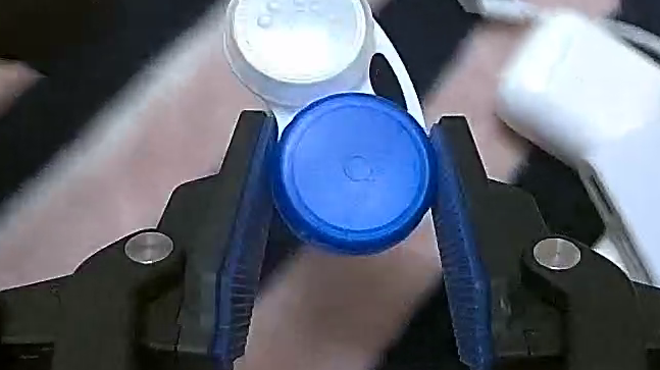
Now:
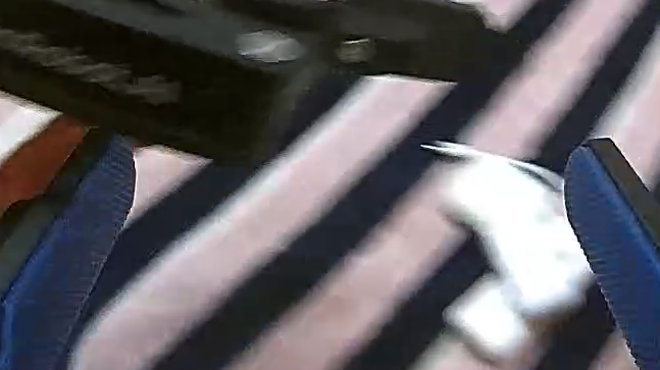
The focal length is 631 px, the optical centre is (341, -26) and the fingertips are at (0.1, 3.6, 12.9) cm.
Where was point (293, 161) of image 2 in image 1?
[203, 44]
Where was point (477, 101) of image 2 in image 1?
out of view
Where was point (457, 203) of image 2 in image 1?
[525, 92]
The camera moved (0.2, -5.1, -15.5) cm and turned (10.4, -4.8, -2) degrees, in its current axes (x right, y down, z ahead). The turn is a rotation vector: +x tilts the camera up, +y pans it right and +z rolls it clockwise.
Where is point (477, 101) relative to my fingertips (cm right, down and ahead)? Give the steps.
In image 1: out of view, so can't triangulate
Depth by eye: about 37.1 cm
Right of the camera: about 8.3 cm
Down from the camera: about 7.7 cm
Offset = (right, down, depth) - fingertips = (8.3, 7.7, 37.1) - (0.1, 3.6, 12.9) = (8.2, 4.1, 24.2) cm
Between the fingers? no
